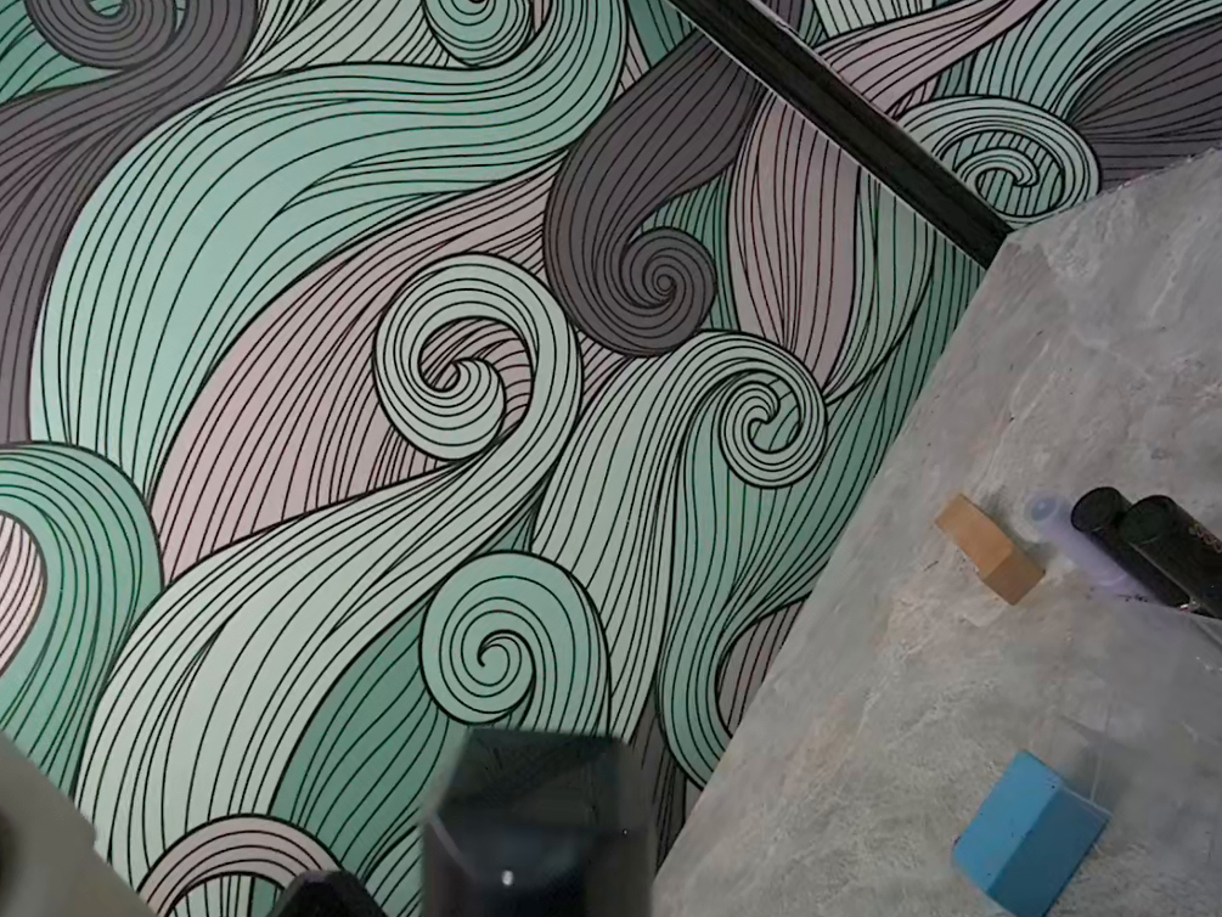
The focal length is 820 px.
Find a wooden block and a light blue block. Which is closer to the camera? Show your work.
Wooden block: at (1009, 570), depth: about 43.9 cm
Light blue block: at (1034, 830), depth: about 32.2 cm
Compare the depths: 32.2 < 43.9
Answer: light blue block
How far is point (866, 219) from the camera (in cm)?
73.3
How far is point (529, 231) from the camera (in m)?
0.67
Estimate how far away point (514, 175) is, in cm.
67.3
